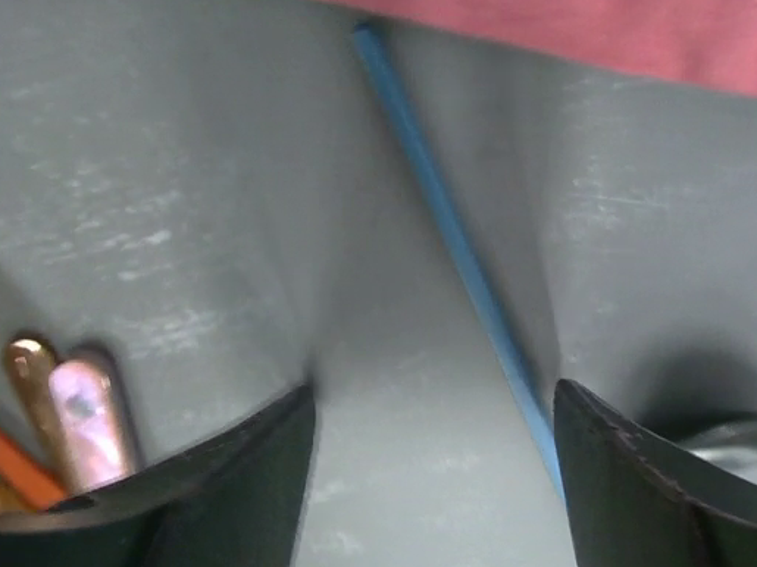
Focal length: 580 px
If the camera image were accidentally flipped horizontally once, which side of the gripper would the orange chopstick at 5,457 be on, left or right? right
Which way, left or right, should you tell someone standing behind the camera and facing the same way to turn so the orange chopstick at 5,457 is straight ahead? left
